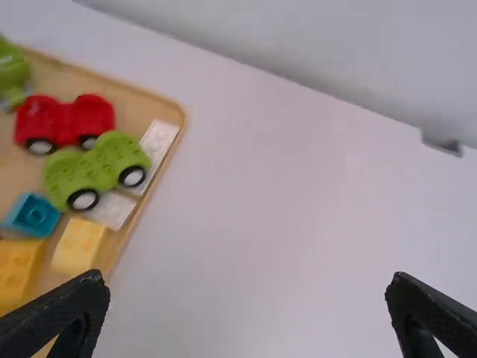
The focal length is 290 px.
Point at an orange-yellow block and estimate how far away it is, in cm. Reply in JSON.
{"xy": [78, 245], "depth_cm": 25.1}
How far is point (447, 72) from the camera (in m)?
0.399
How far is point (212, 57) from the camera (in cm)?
43.5
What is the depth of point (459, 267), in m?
0.345
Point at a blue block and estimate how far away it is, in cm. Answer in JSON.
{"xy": [32, 216], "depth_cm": 25.6}
